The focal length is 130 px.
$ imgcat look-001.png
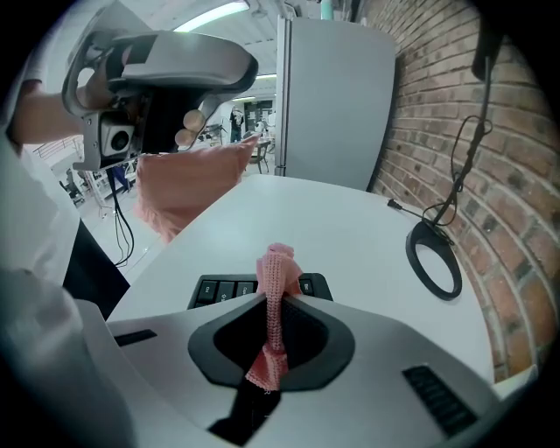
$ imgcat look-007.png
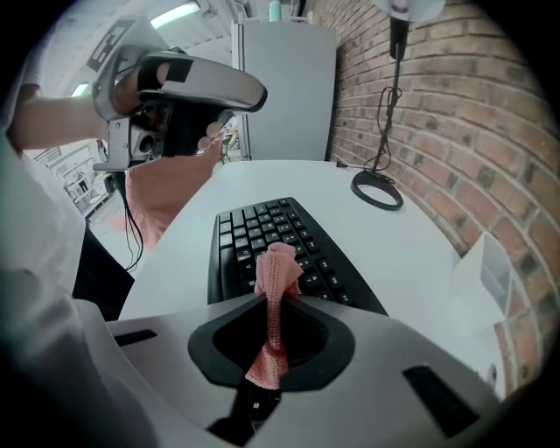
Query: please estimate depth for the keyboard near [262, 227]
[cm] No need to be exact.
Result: I'd say 18 cm.
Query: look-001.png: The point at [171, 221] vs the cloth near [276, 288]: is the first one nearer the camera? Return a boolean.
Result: False
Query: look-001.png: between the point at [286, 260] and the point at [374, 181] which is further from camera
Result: My answer is the point at [374, 181].
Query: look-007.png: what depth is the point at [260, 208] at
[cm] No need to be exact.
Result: Close to 21 cm.
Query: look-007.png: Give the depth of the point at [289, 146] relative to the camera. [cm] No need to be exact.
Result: Roughly 74 cm from the viewpoint.
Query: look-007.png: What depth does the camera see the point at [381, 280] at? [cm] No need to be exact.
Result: Around 13 cm.
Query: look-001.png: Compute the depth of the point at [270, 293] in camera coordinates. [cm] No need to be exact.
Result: 10 cm from the camera.
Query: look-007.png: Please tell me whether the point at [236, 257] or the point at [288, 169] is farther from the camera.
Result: I'd go with the point at [288, 169].
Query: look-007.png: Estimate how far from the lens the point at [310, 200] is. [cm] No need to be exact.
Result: 26 cm or so.
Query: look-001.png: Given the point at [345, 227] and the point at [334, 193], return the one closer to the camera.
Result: The point at [345, 227] is the nearer one.
